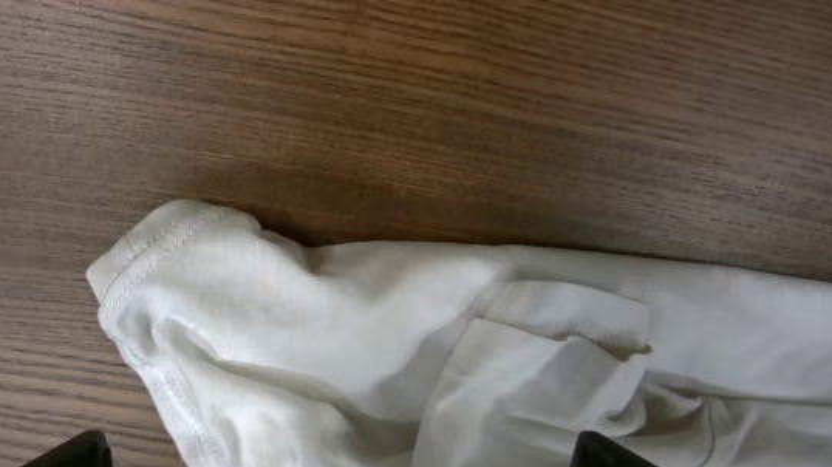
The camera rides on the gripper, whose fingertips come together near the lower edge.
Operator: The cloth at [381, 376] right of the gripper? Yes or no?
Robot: Yes.
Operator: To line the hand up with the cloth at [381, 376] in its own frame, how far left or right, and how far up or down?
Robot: Go 1.4 centimeters to the right and 4.5 centimeters down.
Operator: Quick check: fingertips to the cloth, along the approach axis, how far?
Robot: 8.5 centimeters ahead.
